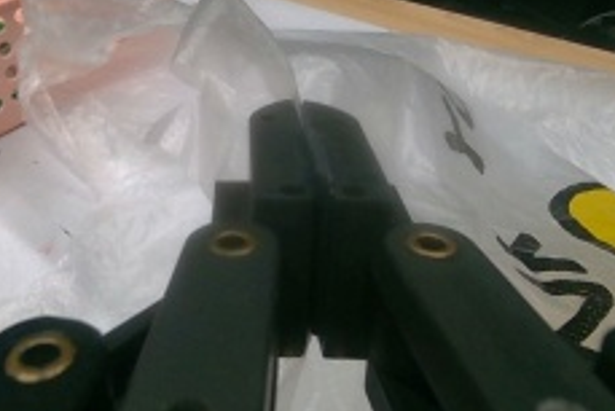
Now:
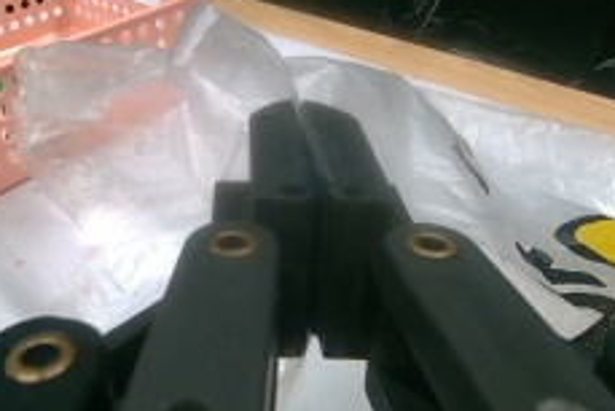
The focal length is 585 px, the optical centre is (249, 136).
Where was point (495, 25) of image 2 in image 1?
out of view
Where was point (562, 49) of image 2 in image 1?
[547, 7]
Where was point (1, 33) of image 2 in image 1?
out of view
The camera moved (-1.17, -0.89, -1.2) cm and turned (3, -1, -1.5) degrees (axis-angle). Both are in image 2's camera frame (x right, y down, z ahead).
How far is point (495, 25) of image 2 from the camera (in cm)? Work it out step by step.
Match in image 1: out of view, so can't triangulate
Depth by eye ≈ 183.1 cm
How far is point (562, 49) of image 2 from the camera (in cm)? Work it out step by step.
Match in image 1: (547, 7)
Lens distortion: small
Corrected for the turn = (547, 7) rotated by (-3, 1, 1.5) degrees = (560, 46)
Shift in y = 46 - 49 = -3 px, too small to triangulate
Depth by eye ≈ 164.6 cm
